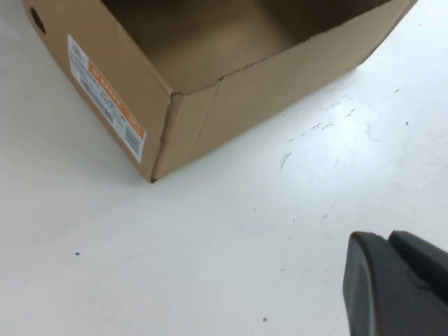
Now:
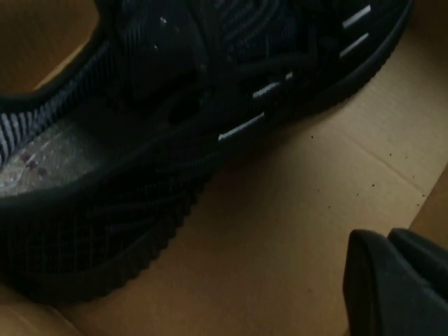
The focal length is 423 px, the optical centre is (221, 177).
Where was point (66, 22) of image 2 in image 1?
out of view
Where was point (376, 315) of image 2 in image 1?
on the gripper
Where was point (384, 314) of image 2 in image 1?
on the gripper
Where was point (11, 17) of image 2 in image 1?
out of view
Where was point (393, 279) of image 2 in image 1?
on the gripper
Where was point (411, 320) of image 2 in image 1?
on the gripper
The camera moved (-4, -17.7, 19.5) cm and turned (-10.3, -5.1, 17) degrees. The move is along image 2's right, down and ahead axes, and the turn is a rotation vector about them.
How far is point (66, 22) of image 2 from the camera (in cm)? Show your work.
Match in image 1: out of view, so can't triangulate
Depth ≈ 22.2 cm
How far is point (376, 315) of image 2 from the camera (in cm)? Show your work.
Match in image 1: it moves with the camera, so can't triangulate
Depth ≈ 7.0 cm
